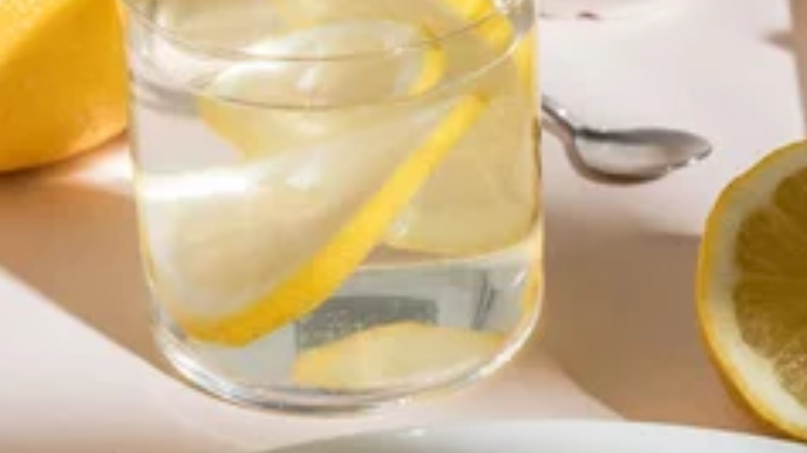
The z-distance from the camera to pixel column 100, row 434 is 72.4cm.
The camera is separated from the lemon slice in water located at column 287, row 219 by 70.3cm.
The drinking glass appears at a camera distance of 69.3cm.
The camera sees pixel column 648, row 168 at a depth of 80.1cm.
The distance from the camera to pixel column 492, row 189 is 72.1cm.
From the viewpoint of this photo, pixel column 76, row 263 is 77.1cm away.
